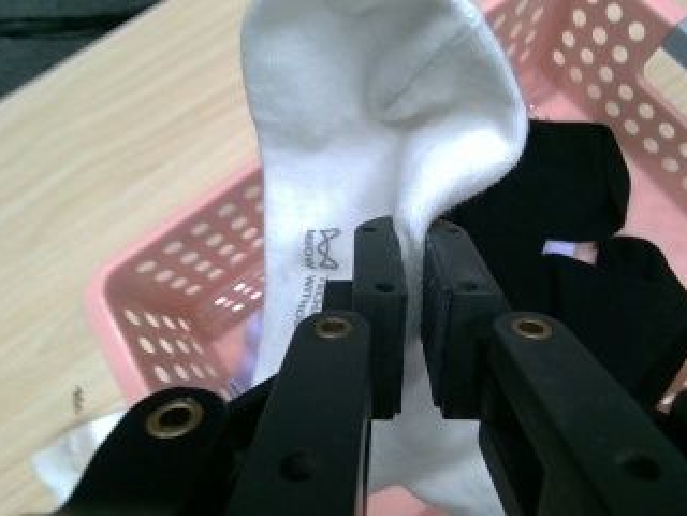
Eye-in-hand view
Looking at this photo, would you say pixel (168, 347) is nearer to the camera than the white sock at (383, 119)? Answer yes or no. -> No
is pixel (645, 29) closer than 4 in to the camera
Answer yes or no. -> No
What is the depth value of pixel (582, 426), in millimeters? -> ~53 mm
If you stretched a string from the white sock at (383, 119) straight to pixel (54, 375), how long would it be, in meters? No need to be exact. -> ~0.27 m
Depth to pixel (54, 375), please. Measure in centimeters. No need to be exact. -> ~29 cm
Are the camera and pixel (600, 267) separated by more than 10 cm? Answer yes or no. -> Yes
